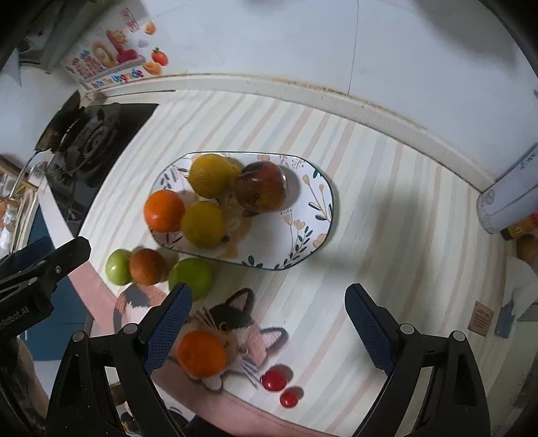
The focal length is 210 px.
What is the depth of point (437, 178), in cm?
26.3
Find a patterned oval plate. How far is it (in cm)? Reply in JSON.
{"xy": [277, 240], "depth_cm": 26.7}
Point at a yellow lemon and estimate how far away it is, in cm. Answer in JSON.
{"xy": [202, 222], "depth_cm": 23.6}
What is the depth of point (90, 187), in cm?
38.0
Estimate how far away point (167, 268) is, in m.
0.28
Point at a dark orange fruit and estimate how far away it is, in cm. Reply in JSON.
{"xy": [163, 208], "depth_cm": 25.4}
